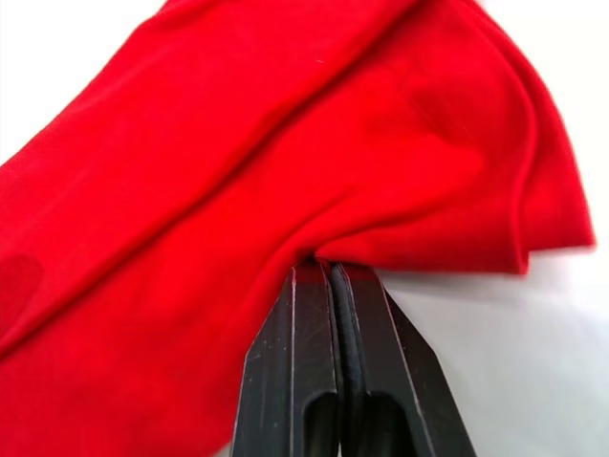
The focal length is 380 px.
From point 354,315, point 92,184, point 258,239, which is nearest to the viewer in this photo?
point 354,315

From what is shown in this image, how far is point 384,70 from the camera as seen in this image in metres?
0.102

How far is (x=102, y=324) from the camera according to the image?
0.380 feet

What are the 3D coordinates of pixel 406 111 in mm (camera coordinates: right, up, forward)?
(27, 31, 99)

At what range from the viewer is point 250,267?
3.83 inches

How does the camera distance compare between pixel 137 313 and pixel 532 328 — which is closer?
pixel 532 328

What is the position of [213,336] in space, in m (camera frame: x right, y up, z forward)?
(-0.024, -0.029, 0.099)

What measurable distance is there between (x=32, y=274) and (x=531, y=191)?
0.533ft

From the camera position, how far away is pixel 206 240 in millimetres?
107

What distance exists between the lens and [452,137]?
9.1 centimetres

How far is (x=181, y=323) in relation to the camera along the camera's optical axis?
103 millimetres

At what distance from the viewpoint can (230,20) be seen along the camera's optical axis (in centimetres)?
13.2

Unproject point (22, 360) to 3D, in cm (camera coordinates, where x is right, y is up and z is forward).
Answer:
(-9.3, -4.4, 12.2)

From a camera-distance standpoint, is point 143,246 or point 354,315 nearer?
point 354,315

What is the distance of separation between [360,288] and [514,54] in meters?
0.070

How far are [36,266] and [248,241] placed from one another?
94 mm

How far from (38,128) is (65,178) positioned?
0.055 meters

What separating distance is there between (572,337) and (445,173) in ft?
0.145

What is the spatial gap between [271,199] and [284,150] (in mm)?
15

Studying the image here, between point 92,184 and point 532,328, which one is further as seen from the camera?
point 92,184

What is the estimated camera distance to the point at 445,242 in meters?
0.079

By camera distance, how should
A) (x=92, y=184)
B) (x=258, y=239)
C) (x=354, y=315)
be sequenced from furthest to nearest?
(x=92, y=184) → (x=258, y=239) → (x=354, y=315)

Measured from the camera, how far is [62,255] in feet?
0.439
